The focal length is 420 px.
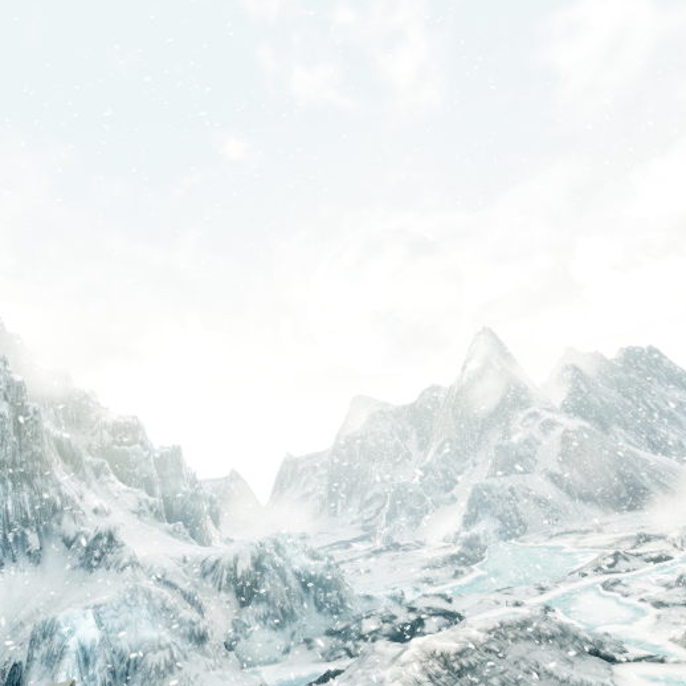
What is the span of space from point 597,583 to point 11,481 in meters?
34.6

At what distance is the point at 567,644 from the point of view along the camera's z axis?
633 inches

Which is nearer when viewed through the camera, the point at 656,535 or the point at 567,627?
the point at 567,627

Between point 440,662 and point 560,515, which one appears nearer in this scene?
point 440,662

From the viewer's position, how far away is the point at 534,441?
2413 inches

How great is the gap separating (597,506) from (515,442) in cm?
1218

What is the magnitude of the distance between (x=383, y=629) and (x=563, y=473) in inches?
1602

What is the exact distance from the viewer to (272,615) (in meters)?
23.6

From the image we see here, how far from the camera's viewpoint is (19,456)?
25.3 m

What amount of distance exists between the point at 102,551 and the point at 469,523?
3989 centimetres

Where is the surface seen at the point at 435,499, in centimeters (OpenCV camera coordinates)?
(1302, 2263, 6340)

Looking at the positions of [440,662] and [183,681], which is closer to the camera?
[440,662]

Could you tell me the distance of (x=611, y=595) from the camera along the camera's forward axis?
76.9ft

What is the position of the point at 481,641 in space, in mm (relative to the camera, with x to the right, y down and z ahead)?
(4903, 10736, 16139)

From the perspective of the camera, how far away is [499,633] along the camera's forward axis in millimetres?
16623

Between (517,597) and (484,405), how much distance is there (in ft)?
179

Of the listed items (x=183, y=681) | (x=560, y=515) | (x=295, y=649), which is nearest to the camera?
(x=183, y=681)

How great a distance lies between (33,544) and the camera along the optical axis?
22541 mm

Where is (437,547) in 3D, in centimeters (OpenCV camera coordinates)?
(961, 2118, 4575)

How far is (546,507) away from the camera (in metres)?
50.4

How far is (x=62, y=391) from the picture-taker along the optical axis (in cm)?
4277

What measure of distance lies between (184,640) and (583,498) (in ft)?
154

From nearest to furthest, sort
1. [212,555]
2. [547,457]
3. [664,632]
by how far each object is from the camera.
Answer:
[664,632] < [212,555] < [547,457]
